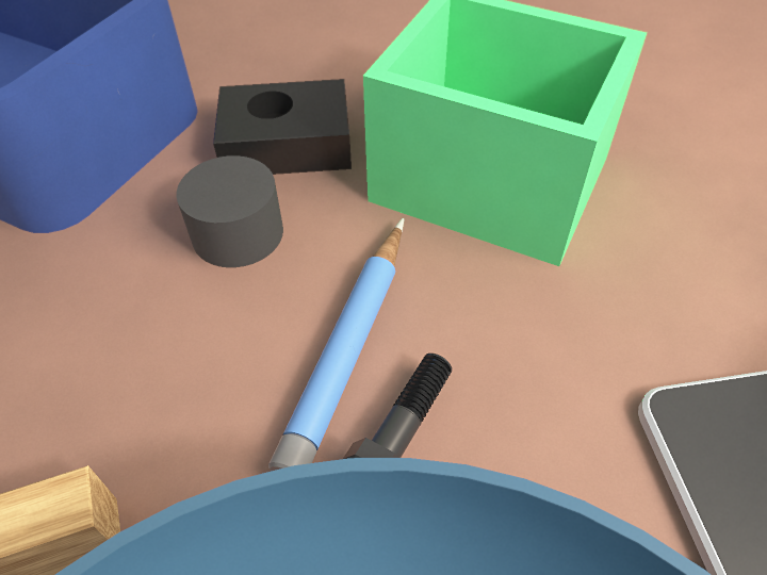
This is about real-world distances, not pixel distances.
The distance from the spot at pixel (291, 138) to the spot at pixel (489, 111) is 104mm.
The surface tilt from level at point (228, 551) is 65 degrees.
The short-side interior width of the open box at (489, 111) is 65mm.
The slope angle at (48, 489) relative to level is 0 degrees.
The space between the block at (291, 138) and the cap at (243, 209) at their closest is 18mm.
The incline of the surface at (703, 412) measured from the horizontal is 0 degrees.
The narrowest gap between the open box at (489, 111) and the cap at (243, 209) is 41mm.
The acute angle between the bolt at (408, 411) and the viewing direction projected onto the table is 31 degrees.
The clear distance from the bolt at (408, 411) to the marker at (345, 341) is 10mm.
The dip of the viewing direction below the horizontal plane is 51 degrees.
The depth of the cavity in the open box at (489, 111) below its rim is 61mm.
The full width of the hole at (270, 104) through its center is 23mm.
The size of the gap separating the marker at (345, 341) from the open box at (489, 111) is 9mm.
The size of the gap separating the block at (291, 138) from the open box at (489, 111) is 18mm.
